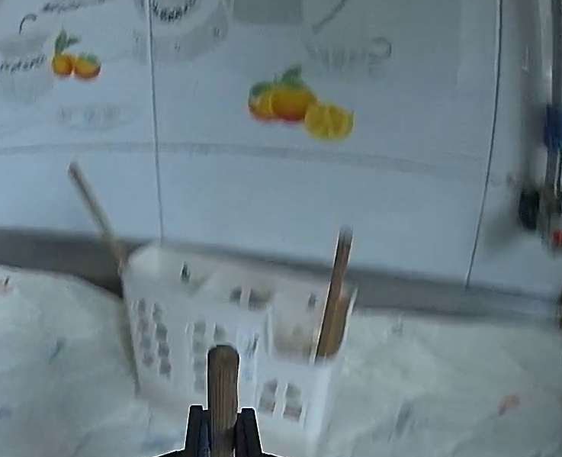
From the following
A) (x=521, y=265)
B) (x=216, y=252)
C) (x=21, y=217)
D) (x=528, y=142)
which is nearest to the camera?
(x=528, y=142)

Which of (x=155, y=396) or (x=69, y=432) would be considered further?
(x=155, y=396)

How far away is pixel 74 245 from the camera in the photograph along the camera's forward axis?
51.4cm

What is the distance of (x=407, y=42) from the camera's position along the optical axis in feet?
1.28

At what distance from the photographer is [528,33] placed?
1.178 feet

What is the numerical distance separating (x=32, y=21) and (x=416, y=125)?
16.60 inches

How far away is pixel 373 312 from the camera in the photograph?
0.45m

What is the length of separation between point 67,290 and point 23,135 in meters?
0.20

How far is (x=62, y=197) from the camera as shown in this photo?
0.52m

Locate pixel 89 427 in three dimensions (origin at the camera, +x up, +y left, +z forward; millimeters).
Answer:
(-181, 175, 378)

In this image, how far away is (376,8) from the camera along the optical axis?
38.4cm

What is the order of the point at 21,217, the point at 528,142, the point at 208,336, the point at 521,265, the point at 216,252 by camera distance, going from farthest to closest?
the point at 21,217 > the point at 216,252 > the point at 521,265 > the point at 528,142 > the point at 208,336

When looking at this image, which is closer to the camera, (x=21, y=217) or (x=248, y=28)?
(x=248, y=28)

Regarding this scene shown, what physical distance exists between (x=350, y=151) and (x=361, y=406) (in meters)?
0.24

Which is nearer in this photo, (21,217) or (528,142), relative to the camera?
(528,142)

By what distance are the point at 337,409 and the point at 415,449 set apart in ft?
0.29

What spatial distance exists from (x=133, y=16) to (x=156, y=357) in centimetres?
33.6

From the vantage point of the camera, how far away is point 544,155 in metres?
0.39

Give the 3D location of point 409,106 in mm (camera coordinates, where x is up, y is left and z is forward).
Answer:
(113, -119, 410)

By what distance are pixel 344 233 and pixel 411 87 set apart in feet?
0.52

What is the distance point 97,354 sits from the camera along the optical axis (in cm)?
48.5

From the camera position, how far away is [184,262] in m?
0.42

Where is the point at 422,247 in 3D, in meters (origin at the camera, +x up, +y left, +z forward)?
(-0.016, -0.141, 0.452)
